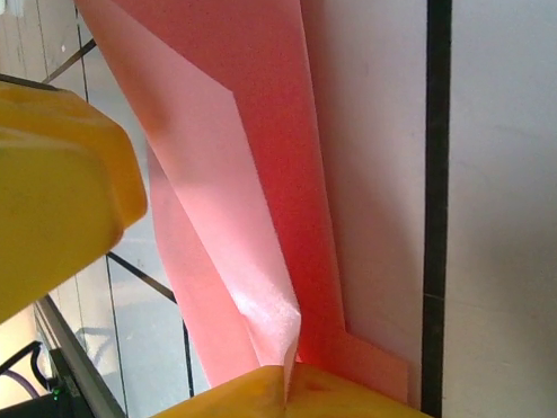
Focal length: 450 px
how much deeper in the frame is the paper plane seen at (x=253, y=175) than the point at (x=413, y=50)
~1.0 inches
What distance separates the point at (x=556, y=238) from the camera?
~2.1 inches
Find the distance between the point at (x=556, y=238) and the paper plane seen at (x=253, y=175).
~2.2 inches
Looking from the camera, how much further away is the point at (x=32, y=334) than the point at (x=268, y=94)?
~22.2 inches
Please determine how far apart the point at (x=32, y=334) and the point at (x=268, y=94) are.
~27.7 inches
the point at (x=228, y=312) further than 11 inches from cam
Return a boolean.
false
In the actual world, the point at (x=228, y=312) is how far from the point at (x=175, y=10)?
~3.0 inches
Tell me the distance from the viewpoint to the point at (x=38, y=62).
~12.4 inches
